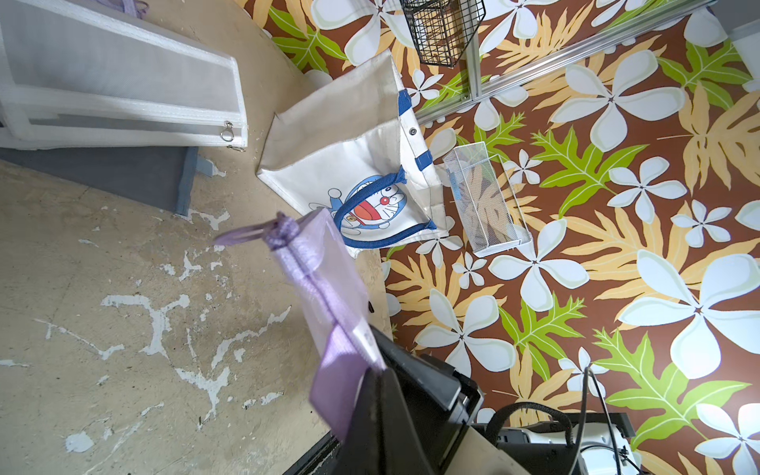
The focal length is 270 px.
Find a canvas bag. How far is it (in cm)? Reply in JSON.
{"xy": [346, 159], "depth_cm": 40.3}
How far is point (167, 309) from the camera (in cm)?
26.7
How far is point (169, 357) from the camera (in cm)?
26.0
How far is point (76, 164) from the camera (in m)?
0.227
